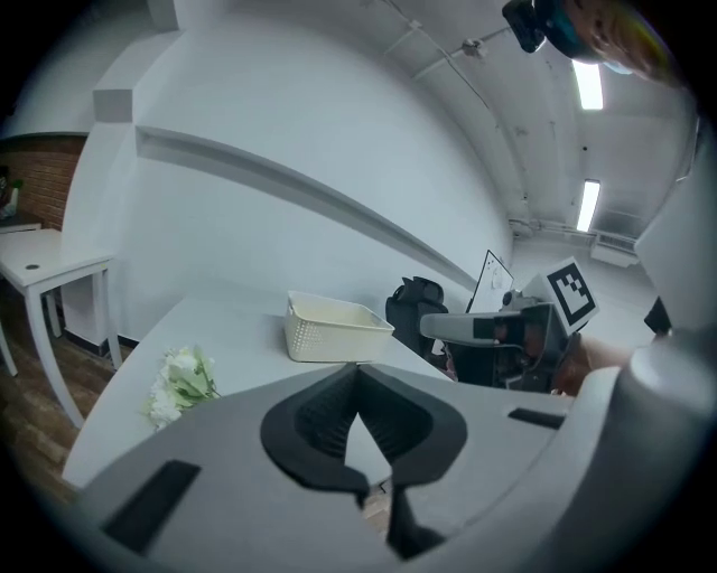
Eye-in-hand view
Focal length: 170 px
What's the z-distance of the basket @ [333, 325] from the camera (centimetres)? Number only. 45.7
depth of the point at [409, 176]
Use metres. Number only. 1.256
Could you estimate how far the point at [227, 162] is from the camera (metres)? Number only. 0.735
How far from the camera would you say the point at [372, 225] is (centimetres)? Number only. 133.9
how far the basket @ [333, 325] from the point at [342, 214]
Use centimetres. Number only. 96.9
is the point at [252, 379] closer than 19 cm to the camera no
